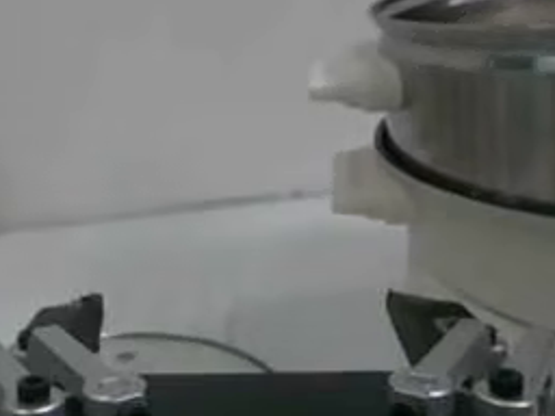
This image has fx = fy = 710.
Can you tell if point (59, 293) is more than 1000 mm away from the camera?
No.
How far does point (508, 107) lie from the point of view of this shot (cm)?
27.3 cm.
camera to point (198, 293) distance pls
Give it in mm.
569 mm.
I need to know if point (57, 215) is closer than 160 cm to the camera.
Yes.
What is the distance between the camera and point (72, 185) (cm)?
73.6 cm.
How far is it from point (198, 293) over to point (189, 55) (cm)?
24.8 cm.
